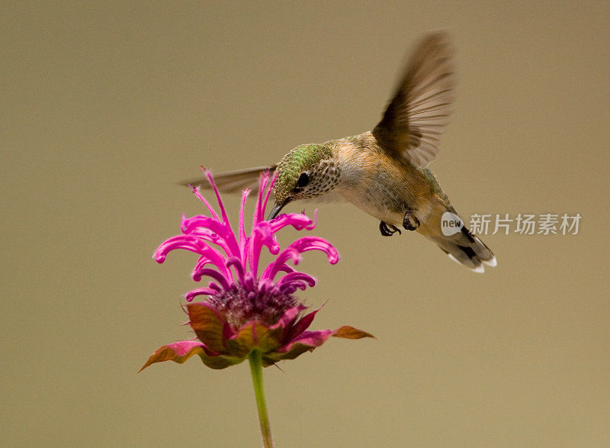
1. Okay, the bee balm flower at (247, 288) versus the hovering hummingbird at (385, 162): which one's closer to the camera?
bee balm flower
2. Okay, the spot at pixel (402, 182) versus the spot at pixel (434, 56): which one's closer to the camera?
spot at pixel (434, 56)
3. Measure how far the bee balm flower at (247, 288) and the hovering hummingbird at (385, 162) are from each other. (Unit: millimeters) Leave out the unit.
77
4. What distance is there between the spot at pixel (434, 56) and the spot at pixel (296, 159) in millimeters? Leave out the unit.
48
5. Between the spot at pixel (402, 182) and the spot at pixel (446, 104), what's the distance in millimeters? Leave out the unit.
31
6. Does the spot at pixel (296, 159) fall at a range of less than 200 mm from the camera? (yes/no)
No.
